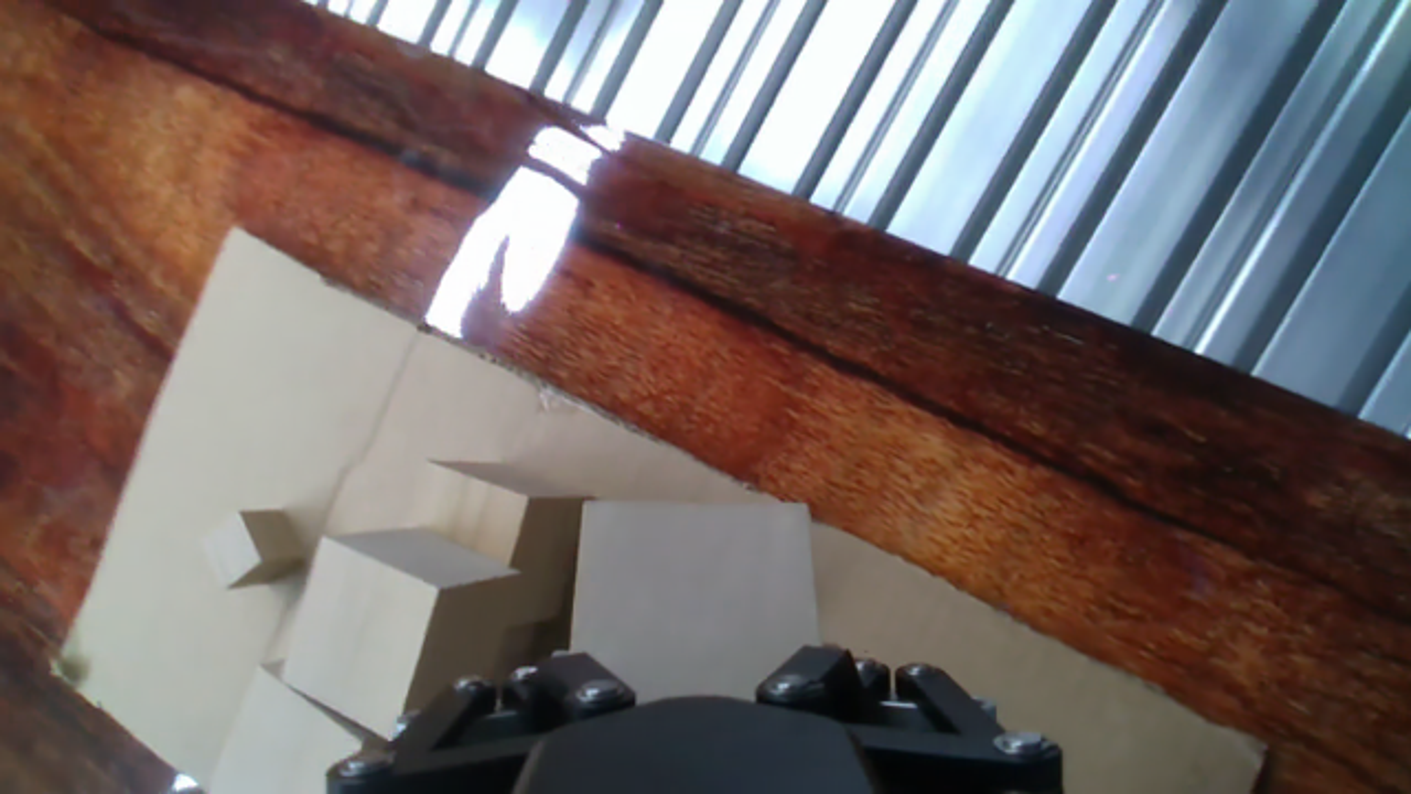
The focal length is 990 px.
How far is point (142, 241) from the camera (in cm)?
61.4
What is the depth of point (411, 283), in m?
0.54
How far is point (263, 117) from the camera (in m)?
0.59
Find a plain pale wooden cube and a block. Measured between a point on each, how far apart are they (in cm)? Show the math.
Plain pale wooden cube: at (408, 607), depth ≈ 37.6 cm
Block: at (252, 543), depth ≈ 51.6 cm
Gap across the image ≈ 12.3 cm
Depth gap = 51.6 − 37.6 = 14.0 cm
Distance = √(gap across the image² + depth gap²) = √(12.3² + 14.0²) = 18.6 cm
